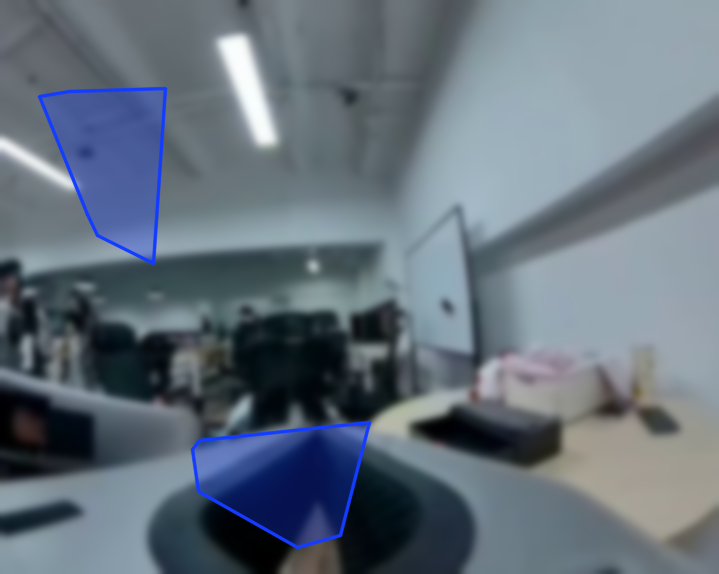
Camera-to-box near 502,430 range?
0.48 m
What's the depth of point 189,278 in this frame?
4.36 m
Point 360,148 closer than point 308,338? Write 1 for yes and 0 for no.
0
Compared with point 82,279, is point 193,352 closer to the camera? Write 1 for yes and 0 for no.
1
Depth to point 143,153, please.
2.76 m
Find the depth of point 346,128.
2.87 m
